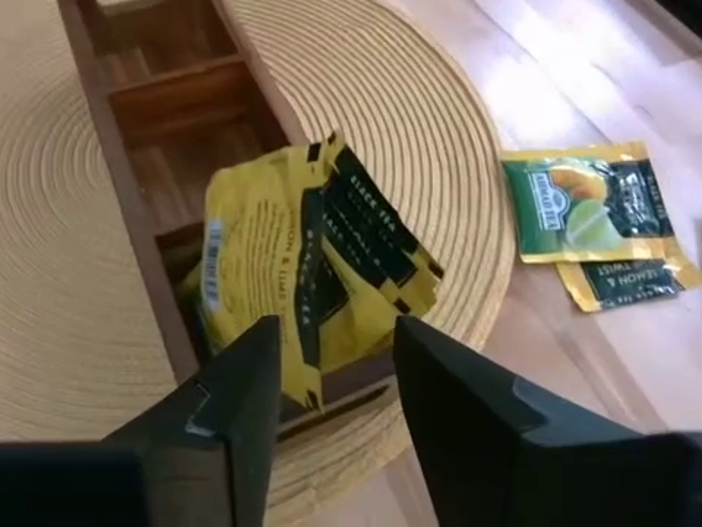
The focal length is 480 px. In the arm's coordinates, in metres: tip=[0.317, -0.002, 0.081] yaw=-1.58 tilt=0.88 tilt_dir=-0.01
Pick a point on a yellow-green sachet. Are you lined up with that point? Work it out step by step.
Yellow-green sachet: pixel (302, 264)
Where the gripper would land if it went straight down: (339, 382)
Gap right in the image ~ -0.011 m
Gap up in the image ~ 0.022 m
Image right, in the arm's axes = (cos(yaw), sin(yaw)) = (cos(-1.58), sin(-1.58)) = (-0.009, -1.000)
Image up, in the arm's axes = (-sin(yaw), cos(yaw)) = (1.000, -0.009)
Move = gap right * image right + gap up * image up = -0.011 * (-0.009, -1.000) + 0.022 * (1.000, -0.009) = (0.022, 0.011) m
Target = tip + move = (0.317, -0.002) + (0.022, 0.011) = (0.339, 0.009) m
Distance to move = sqrt(0.022**2 + 0.011**2) = 0.025 m
Lined up (within 0.02 m)? 0.025 >= 0.02, so no
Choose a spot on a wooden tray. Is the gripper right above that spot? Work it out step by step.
Wooden tray: pixel (151, 88)
Where the gripper would land if it went straight down: (339, 382)
Gap right in the image ~ -0.079 m
Gap up in the image ~ 0.135 m
Image right, in the arm's axes = (cos(yaw), sin(yaw)) = (cos(-1.58), sin(-1.58)) = (-0.009, -1.000)
Image up, in the arm's axes = (-sin(yaw), cos(yaw)) = (1.000, -0.009)
Move = gap right * image right + gap up * image up = -0.079 * (-0.009, -1.000) + 0.135 * (1.000, -0.009) = (0.136, 0.078) m
Target = tip + move = (0.317, -0.002) + (0.136, 0.078) = (0.453, 0.076) m
Distance to move = sqrt(0.136**2 + 0.078**2) = 0.157 m
Lined up (within 0.02 m)? 0.157 >= 0.02, so no
